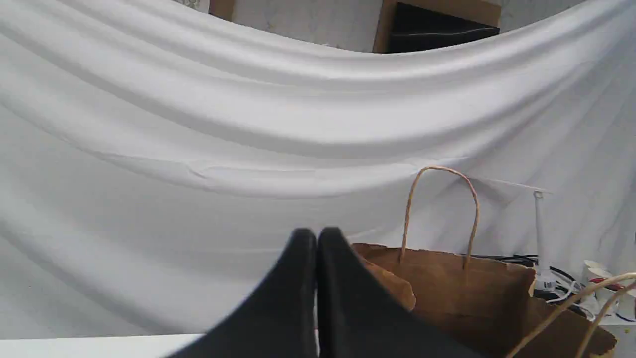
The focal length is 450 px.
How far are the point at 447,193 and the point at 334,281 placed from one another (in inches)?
56.87

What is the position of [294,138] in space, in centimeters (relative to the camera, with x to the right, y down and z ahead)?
(-4.6, -3.5, 112.4)

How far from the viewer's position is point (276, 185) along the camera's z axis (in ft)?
3.787

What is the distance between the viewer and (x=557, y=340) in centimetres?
39.6

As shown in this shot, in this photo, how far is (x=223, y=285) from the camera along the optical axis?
1221mm

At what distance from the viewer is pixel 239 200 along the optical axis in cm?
113.1

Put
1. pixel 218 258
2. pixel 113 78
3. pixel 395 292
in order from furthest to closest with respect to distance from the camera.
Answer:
pixel 218 258 > pixel 113 78 > pixel 395 292

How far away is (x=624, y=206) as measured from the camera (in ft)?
5.705

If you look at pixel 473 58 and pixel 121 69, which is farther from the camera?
pixel 473 58

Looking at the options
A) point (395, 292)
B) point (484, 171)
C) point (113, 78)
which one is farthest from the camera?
point (484, 171)

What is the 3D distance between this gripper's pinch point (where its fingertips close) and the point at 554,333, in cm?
37.4

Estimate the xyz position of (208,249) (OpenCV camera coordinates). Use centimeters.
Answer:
(-27.0, 25.1, 116.1)

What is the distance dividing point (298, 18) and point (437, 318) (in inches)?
134.47

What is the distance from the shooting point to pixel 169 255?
3.684 ft

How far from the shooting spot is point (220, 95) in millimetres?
1038

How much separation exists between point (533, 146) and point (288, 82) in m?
0.921

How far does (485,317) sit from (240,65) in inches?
30.09

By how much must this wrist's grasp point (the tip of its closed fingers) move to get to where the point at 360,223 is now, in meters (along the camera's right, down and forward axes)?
(0.139, 0.180, 1.197)

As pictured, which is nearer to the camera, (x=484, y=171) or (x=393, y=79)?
(x=393, y=79)

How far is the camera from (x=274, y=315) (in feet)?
0.241

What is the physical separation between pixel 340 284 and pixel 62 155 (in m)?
1.021

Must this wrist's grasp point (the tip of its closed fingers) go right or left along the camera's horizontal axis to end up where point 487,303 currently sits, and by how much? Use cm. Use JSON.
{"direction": "right", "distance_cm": 18.1}

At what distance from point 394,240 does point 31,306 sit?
97.6 centimetres

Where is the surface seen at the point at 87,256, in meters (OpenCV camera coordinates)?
(-0.520, 0.238, 1.041)

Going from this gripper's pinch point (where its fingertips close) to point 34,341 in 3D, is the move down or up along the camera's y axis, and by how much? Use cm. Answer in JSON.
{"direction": "down", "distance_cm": 22.7}

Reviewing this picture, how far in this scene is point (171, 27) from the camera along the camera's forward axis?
0.965 metres

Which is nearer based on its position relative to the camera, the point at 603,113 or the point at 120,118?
the point at 120,118
